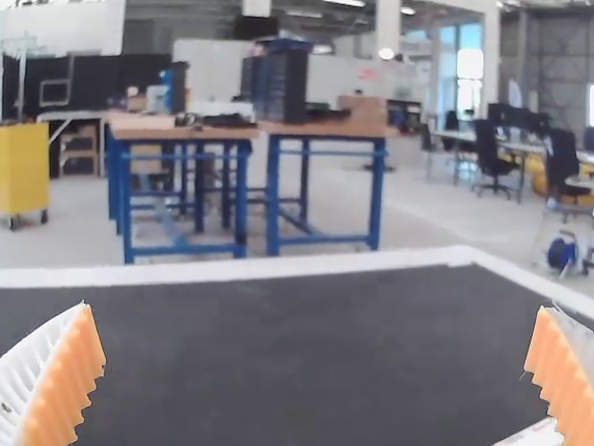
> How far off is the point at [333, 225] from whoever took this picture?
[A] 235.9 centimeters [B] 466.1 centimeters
B
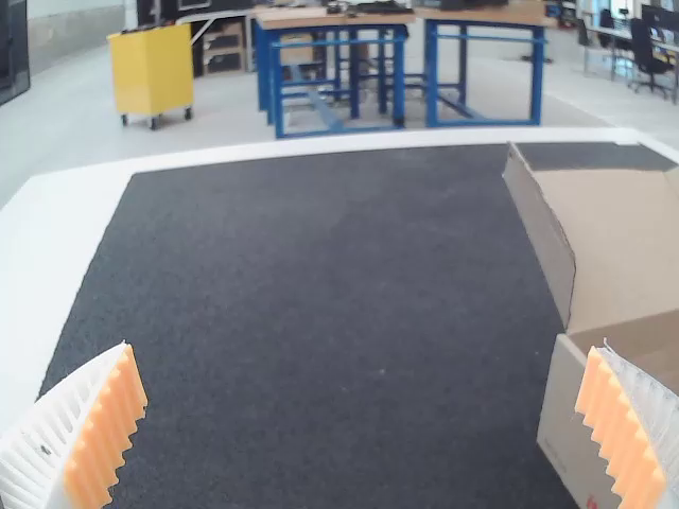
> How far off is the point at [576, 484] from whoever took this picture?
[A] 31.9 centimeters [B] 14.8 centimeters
A
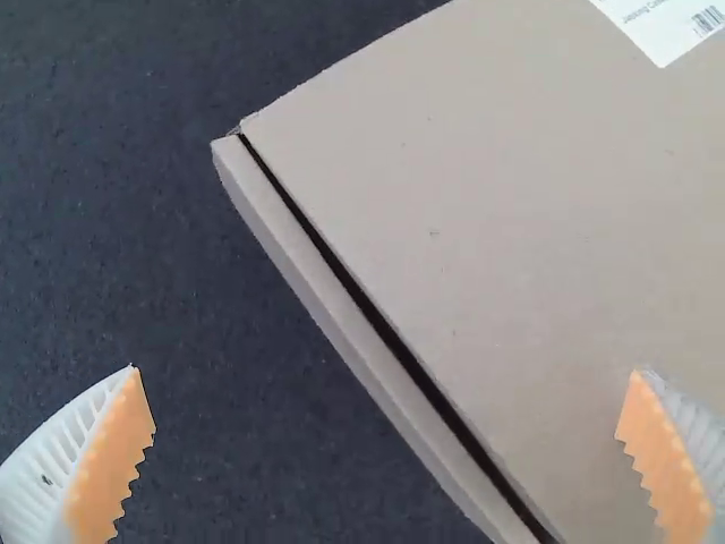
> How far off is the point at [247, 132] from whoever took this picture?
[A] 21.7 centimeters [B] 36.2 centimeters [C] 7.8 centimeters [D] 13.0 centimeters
D
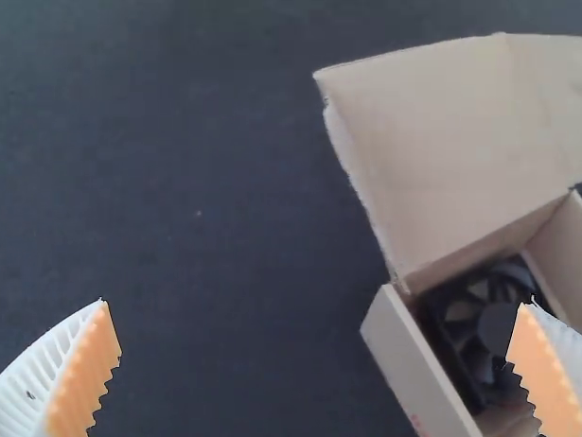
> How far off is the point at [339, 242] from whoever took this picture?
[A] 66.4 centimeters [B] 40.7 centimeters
B
